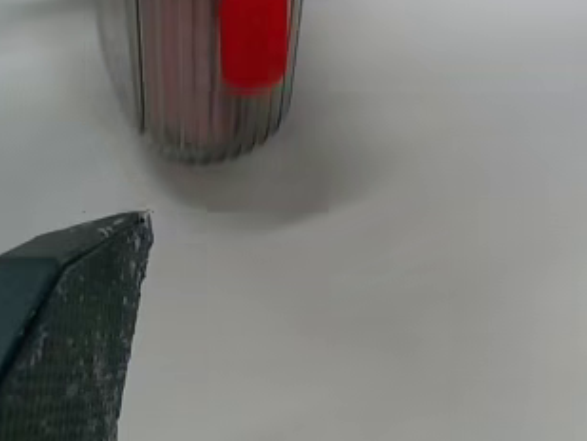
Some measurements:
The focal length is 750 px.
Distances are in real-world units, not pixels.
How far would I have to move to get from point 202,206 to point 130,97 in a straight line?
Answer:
3.7 cm.
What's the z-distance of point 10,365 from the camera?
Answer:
6.4 cm.
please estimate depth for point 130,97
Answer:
20.5 cm.
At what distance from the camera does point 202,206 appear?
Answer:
19.8 cm.
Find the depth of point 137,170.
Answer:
20.4 cm.
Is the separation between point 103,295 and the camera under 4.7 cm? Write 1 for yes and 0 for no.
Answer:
0
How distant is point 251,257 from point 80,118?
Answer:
6.9 cm.
